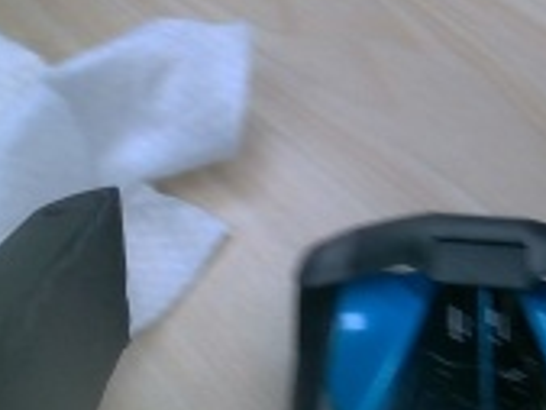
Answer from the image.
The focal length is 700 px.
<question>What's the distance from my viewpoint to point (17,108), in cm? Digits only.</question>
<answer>15.5</answer>
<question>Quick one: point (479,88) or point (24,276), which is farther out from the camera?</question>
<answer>point (479,88)</answer>
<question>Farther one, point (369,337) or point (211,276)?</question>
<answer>point (211,276)</answer>
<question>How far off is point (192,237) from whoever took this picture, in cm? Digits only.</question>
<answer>17.3</answer>
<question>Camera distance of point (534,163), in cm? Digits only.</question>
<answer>17.6</answer>
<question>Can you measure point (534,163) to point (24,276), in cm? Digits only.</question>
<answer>13.9</answer>
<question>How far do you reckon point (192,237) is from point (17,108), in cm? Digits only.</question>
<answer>5.0</answer>
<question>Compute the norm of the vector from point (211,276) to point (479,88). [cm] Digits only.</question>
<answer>8.9</answer>
